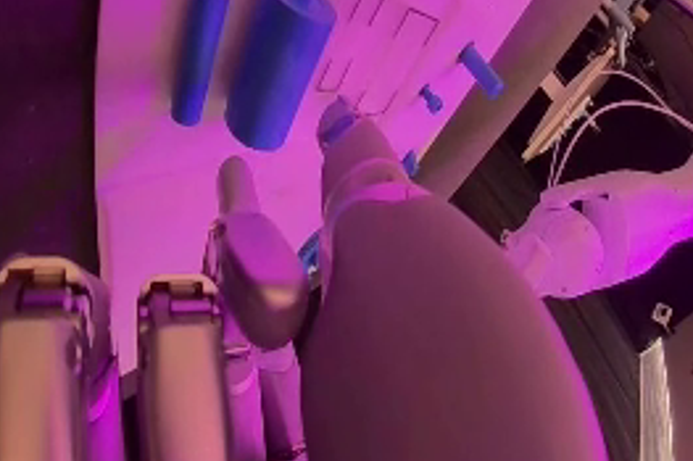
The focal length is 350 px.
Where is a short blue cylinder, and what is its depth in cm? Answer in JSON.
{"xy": [291, 22], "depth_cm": 12.0}
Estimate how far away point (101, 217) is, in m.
0.159
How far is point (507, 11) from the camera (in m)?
0.287
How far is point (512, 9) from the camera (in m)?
0.291
